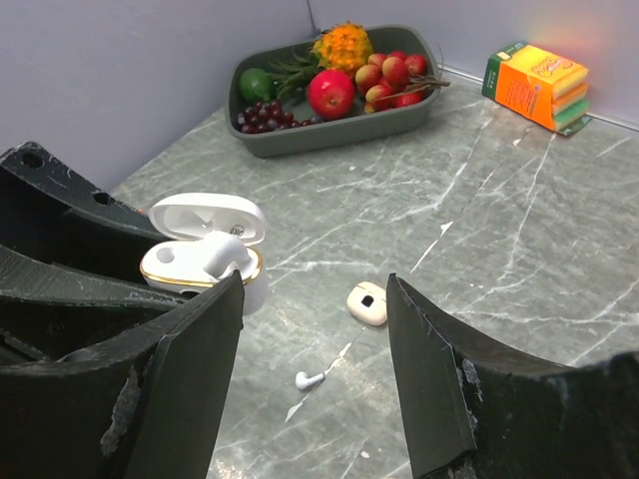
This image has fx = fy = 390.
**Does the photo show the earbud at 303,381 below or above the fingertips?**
Below

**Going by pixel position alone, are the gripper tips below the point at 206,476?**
Nope

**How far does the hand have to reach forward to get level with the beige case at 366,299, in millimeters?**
159mm

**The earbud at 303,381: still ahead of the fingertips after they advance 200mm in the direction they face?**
Nope

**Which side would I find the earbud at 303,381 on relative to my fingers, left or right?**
Left

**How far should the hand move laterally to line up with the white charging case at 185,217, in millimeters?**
Left 57mm

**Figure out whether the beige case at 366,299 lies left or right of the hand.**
Right

